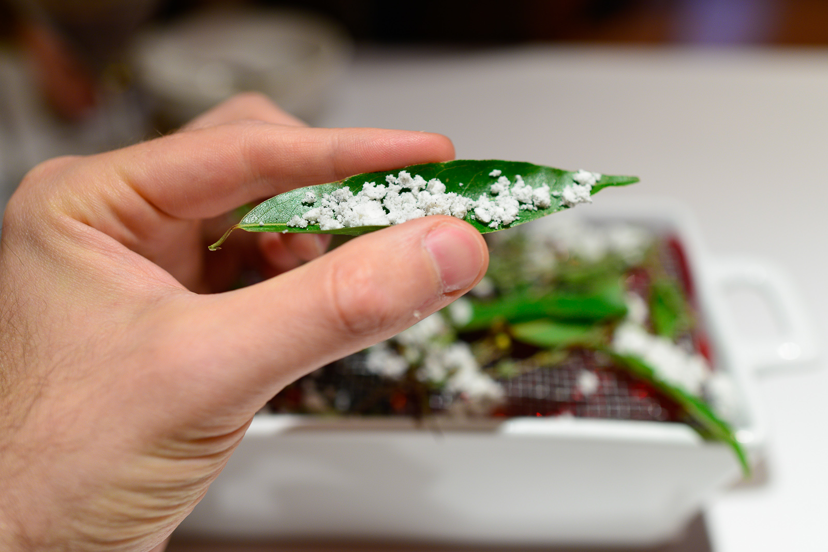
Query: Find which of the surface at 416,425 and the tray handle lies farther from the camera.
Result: tray handle
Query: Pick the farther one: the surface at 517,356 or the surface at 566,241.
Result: surface at 566,241
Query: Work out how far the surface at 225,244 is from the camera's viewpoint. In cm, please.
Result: 23.4
